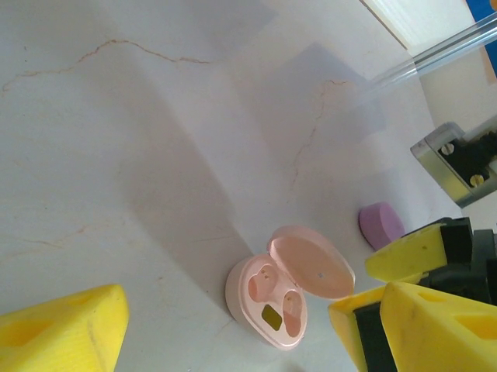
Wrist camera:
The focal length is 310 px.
Can you tell me whether the centre-frame case at column 264, row 306 or the lilac oval plastic case at column 380, row 223 is farther from the gripper's fingertips?
The lilac oval plastic case
Down or up in the picture: which way must the lilac oval plastic case at column 380, row 223 go to end up at the pale pink oval plastic case at column 289, row 288?
Down
Going by the image alone, is the lilac oval plastic case at column 380, row 223 on the right or the left of the pale pink oval plastic case at column 289, row 288?
Right
